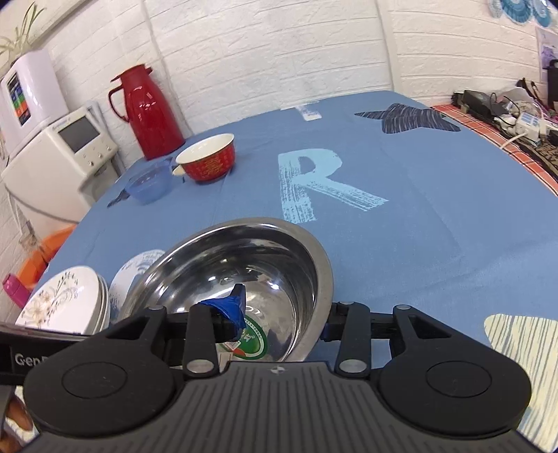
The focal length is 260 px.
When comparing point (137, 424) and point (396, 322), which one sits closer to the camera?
point (137, 424)

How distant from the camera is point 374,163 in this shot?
0.344 meters

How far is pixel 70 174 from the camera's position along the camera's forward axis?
0.588m

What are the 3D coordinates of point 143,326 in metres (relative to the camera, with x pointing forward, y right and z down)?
(0.077, -0.047, 0.034)

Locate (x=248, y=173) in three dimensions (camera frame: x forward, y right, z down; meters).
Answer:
(0.420, -0.049, -0.088)

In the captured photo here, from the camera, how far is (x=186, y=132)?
78.9cm

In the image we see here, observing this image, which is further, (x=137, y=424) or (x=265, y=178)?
(x=265, y=178)

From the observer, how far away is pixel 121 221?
1.395 feet

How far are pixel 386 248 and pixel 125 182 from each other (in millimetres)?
675

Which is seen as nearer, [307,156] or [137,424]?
[137,424]

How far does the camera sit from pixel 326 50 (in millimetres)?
639

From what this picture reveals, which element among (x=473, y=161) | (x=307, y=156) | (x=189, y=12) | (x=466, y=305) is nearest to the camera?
(x=466, y=305)

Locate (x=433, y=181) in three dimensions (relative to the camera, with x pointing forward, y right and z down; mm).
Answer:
(278, 191, -56)

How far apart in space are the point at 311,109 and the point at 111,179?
735 millimetres

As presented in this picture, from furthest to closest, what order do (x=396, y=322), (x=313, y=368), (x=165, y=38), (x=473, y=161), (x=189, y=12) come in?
(x=165, y=38) → (x=189, y=12) → (x=473, y=161) → (x=396, y=322) → (x=313, y=368)

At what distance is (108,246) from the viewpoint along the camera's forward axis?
0.367 m

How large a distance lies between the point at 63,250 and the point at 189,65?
0.626 m

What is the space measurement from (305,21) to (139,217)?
0.689 m

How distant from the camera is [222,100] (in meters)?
0.733

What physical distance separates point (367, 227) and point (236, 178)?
0.241m

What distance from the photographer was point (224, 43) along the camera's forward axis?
0.620 m

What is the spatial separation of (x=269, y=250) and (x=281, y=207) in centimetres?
15.5

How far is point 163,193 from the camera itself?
1.480ft
